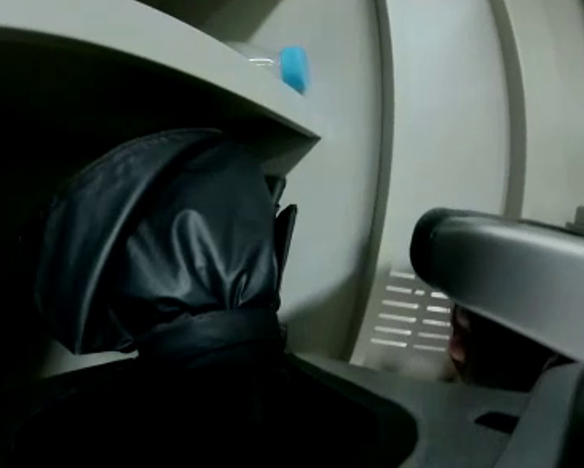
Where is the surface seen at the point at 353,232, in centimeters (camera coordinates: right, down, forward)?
(4.5, -0.1, 18.3)

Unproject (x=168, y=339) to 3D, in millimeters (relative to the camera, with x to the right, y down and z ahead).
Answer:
(-45, 42, 79)

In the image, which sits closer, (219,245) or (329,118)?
(219,245)

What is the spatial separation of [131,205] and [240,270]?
52 mm

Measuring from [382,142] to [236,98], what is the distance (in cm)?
10.5

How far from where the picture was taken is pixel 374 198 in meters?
0.174

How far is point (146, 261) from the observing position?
79 millimetres

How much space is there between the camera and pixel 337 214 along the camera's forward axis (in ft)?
0.618

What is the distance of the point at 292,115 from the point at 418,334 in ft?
0.600

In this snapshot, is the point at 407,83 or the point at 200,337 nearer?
the point at 200,337

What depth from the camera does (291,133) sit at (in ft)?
0.647

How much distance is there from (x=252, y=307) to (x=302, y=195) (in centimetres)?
12.2

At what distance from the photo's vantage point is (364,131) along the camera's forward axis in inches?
6.78

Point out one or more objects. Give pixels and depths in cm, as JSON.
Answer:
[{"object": "black folded umbrella", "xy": [163, 251], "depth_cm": 8.2}]

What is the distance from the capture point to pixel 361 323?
0.560 feet

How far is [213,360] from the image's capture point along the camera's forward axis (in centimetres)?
8.7

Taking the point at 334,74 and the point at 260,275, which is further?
the point at 334,74

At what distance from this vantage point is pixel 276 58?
15.8 cm
